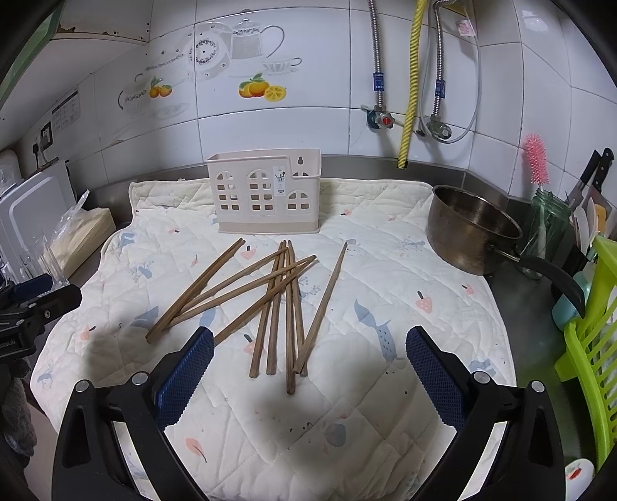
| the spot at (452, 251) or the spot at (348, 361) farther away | spot at (452, 251) |
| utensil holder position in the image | (265, 192) |
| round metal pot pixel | (472, 229) |
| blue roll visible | 0. |
